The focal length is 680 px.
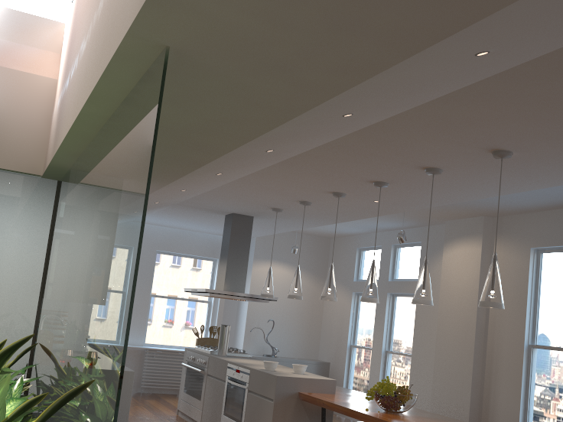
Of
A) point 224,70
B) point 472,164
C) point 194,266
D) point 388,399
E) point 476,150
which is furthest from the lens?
point 194,266

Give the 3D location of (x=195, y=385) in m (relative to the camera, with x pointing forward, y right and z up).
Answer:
(7.92, -1.01, -2.05)

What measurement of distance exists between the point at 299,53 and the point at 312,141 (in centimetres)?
187

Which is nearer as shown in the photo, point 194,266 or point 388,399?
point 388,399

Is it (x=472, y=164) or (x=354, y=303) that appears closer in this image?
(x=472, y=164)

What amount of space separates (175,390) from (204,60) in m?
8.59

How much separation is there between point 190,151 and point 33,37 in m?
2.61

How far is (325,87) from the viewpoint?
2.73 metres

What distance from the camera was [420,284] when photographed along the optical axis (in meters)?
4.77

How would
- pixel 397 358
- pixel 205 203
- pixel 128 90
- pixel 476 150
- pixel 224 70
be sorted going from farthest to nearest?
pixel 397 358 > pixel 205 203 > pixel 476 150 > pixel 128 90 > pixel 224 70

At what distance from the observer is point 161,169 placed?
4.77 metres

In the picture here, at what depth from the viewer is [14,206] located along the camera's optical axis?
5598 mm

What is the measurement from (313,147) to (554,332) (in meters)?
3.54

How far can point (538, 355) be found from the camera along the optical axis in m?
6.70

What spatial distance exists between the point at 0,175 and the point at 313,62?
392cm

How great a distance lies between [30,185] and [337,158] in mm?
2578

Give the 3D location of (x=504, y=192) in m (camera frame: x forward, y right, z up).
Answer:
(5.40, 1.79, 0.15)

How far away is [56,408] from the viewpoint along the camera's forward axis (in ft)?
8.00

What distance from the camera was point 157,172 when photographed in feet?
16.1

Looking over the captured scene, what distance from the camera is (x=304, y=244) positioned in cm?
1093

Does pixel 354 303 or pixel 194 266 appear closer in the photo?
pixel 354 303

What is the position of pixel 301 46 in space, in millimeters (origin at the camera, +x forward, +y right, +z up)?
(2352, 68, 567)

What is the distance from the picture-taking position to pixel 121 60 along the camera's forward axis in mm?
2704
